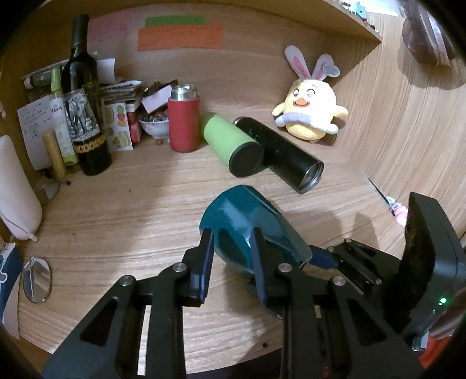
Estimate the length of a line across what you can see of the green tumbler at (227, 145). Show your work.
Real size ≈ 5.9 cm
Edge pixels: (219, 157), (240, 129)
Size in the image = √((240 - 219)² + (157 - 129)²) = 35 px
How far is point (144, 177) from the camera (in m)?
0.274
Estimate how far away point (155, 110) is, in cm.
33.5
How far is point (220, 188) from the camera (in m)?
0.274
